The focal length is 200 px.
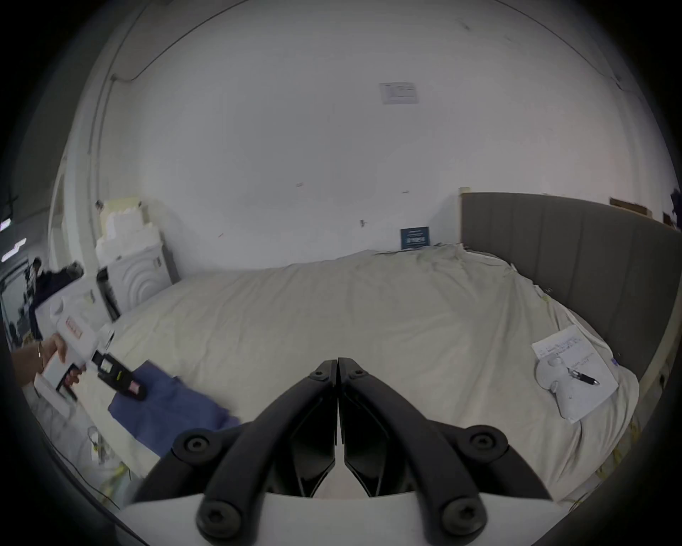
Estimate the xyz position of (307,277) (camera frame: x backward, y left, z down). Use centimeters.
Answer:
(-91.2, 15.5, 1.7)

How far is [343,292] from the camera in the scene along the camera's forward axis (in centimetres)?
70.6

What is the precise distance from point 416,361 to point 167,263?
191.6 centimetres

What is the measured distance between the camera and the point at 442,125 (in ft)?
2.929

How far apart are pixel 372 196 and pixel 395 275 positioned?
0.563 metres

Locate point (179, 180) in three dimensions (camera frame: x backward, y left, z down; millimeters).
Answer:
(-1134, 1264, -732)

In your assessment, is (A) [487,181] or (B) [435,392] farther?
(A) [487,181]

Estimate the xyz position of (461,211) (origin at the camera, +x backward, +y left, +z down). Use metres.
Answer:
(-0.970, -0.673, -0.349)

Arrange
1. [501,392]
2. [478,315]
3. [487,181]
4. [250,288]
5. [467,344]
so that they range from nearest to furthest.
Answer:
1. [501,392]
2. [467,344]
3. [478,315]
4. [250,288]
5. [487,181]

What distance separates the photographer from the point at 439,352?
0.365 meters

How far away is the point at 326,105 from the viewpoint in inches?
36.25

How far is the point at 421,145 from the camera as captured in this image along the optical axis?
0.962 meters

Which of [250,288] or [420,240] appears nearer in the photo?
[250,288]

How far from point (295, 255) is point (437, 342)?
3.400 ft

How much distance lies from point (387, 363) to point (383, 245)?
90.4cm

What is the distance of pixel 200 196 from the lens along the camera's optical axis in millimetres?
1173

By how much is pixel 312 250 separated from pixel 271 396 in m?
0.990

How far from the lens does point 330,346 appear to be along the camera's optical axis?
45.0cm

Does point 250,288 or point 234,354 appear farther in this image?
point 250,288

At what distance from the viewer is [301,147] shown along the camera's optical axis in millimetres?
1030

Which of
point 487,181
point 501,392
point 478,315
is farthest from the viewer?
point 487,181

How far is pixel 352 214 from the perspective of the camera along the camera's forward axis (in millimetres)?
1147

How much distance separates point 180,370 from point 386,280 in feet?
2.390
